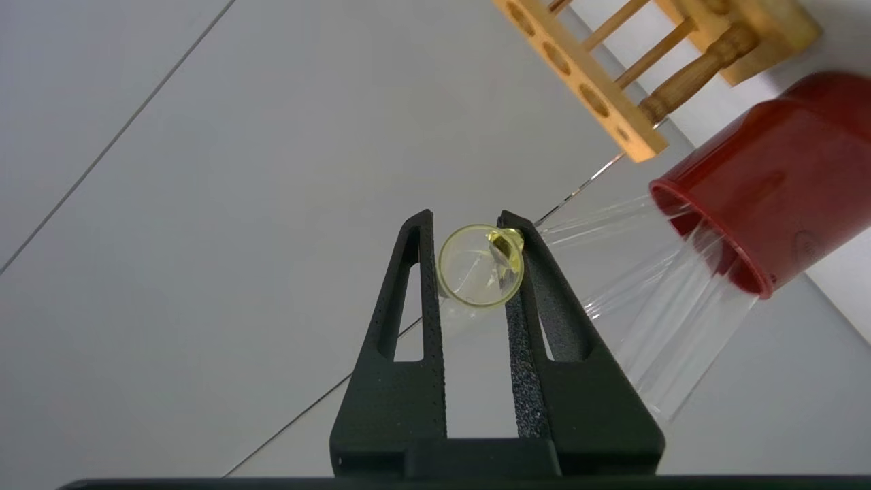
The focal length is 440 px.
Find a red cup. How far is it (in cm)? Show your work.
Location: (769, 177)
Edges: (744, 113), (837, 248)
Span in the image = √((837 − 744)² + (248 − 113)²) = 164 px
Physical span ≈ 7.7 cm
Distance = focal length × physical span ÷ span in the image = 440 × 7.7 ÷ 164 = 20.7 cm
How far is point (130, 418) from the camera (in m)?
0.553
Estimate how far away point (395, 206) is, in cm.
47.0
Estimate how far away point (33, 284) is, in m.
0.545
